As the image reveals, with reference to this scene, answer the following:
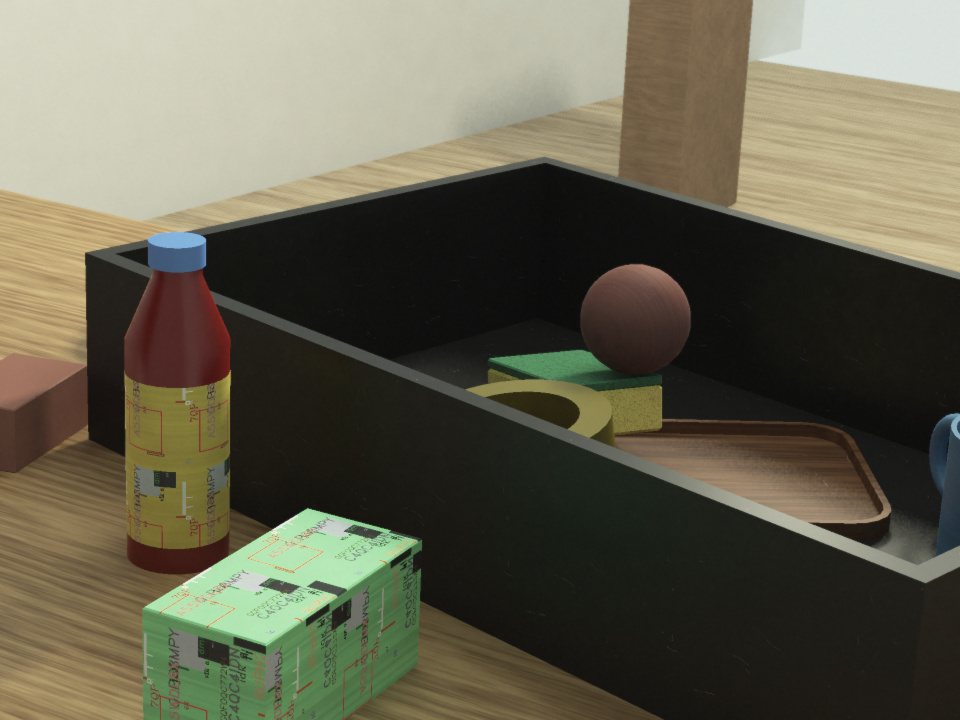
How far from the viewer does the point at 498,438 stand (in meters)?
1.09

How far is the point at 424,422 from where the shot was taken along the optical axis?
44.47 inches

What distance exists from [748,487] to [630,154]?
3205mm

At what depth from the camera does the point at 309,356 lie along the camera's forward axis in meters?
1.19

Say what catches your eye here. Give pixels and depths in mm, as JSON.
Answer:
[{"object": "bottle", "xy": [177, 415], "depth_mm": 1149}, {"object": "box", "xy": [287, 626], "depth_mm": 973}]

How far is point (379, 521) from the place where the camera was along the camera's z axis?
1.17 metres

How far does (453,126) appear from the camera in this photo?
5.13m

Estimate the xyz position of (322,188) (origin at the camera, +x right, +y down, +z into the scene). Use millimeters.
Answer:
(-335, -365, 4685)

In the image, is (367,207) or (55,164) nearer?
(367,207)

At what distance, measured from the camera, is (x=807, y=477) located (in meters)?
1.33

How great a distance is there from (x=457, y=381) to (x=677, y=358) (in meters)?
0.16

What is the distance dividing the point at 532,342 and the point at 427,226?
0.12 m

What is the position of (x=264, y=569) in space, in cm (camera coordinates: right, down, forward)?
(-10.1, 9.8, 102.7)

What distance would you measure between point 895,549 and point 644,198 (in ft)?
1.20

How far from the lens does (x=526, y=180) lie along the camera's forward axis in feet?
5.12

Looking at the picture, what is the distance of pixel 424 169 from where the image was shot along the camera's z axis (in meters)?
4.87

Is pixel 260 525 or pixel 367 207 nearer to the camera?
pixel 260 525

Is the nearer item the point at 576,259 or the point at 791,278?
the point at 791,278
